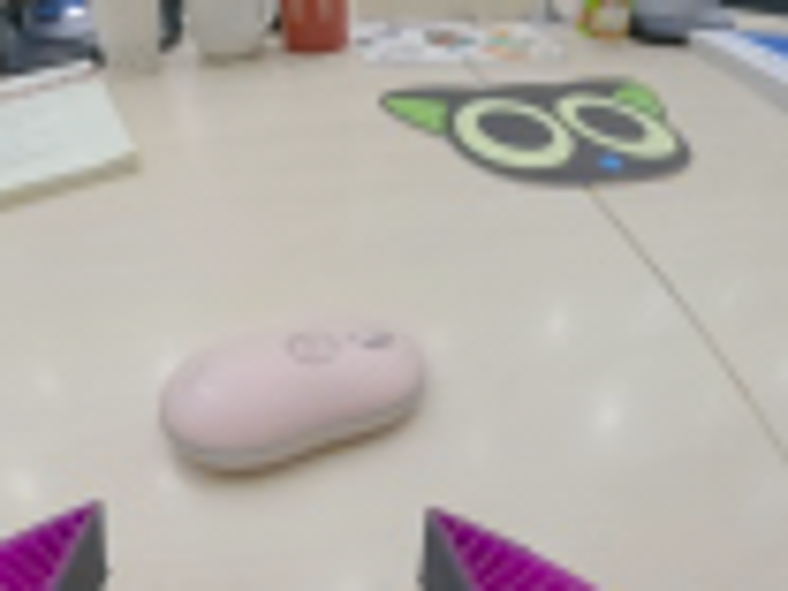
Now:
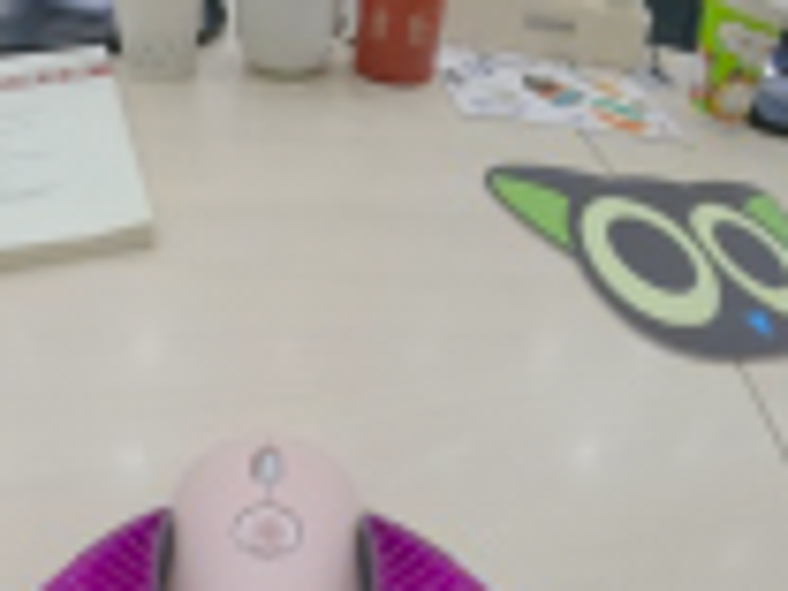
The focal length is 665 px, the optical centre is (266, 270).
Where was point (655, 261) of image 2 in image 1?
[517, 133]
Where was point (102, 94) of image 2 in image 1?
[93, 88]
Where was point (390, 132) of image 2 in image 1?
[310, 84]
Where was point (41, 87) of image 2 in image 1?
[46, 91]
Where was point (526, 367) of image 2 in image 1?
[401, 200]
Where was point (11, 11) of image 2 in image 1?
[12, 44]
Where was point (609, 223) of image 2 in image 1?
[480, 115]
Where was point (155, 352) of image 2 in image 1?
[144, 222]
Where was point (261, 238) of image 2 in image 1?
[214, 156]
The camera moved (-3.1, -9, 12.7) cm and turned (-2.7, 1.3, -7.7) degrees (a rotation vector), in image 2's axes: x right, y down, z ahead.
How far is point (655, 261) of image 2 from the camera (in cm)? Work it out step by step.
Match in image 1: (517, 133)
Lens distortion: too large to triangulate
Depth by eye ≈ 32.2 cm
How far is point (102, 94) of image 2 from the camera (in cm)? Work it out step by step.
Match in image 1: (93, 88)
Lens distortion: too large to triangulate
Depth by eye ≈ 42.5 cm
